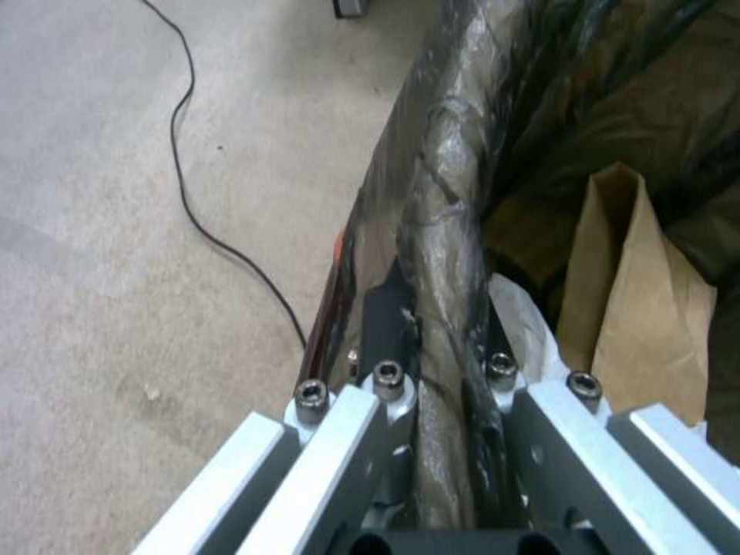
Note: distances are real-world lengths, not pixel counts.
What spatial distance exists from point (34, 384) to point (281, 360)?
424 millimetres

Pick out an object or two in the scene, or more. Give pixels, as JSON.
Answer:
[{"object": "black cable", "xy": [179, 171]}]

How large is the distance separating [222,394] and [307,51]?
0.625 m

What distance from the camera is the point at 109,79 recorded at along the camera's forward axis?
1015 millimetres

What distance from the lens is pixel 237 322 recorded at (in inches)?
23.03

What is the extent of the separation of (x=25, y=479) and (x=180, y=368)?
23.6 centimetres

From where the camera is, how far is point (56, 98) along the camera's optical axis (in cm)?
102.2

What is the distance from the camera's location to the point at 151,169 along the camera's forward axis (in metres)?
0.797

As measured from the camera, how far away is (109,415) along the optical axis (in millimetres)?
557

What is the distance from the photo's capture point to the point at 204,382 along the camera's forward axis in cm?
55.1

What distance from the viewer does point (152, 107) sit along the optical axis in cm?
90.6

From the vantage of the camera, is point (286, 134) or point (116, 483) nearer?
point (116, 483)

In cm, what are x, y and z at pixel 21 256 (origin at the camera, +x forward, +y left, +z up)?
(75.1, 70.4, 4.0)

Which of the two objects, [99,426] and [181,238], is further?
[181,238]

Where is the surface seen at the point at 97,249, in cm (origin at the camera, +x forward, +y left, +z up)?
(72.0, 52.7, 4.8)

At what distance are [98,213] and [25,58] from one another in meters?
0.779

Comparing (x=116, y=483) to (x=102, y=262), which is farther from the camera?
(x=102, y=262)

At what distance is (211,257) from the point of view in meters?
0.656
